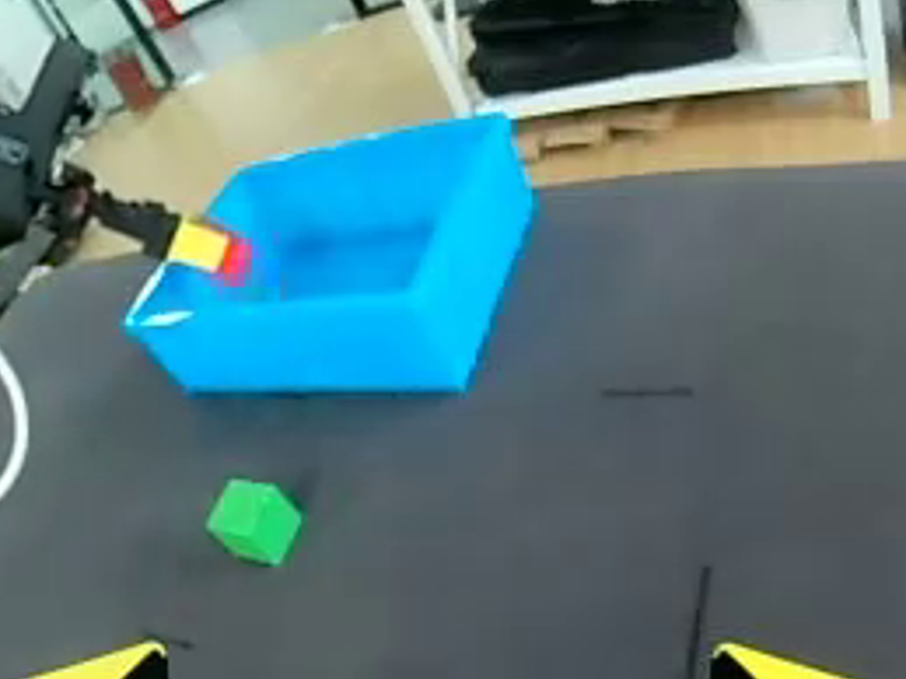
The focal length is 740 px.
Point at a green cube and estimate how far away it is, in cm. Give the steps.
Pixel: (260, 523)
Opposite edges: (216, 502), (295, 541)
Apparent size = √((295 − 216)² + (541 − 502)²) = 88 px
Actual size ≈ 4.5 cm
Distance from the camera = focal length × actual size ÷ apparent size = 740 × 4.5 ÷ 88 = 37.8 cm
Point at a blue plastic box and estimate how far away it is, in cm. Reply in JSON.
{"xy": [383, 236], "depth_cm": 52.0}
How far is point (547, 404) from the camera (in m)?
0.364
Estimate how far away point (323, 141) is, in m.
2.447
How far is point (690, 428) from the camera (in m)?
0.322
